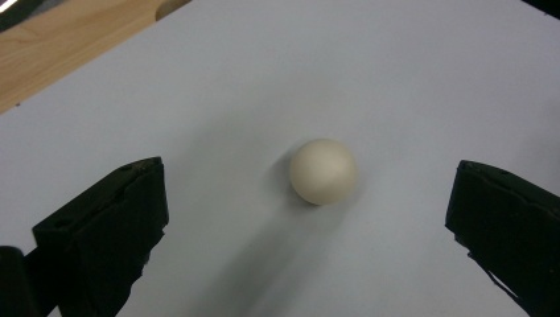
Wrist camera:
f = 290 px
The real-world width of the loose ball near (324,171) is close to 1.6 inches.
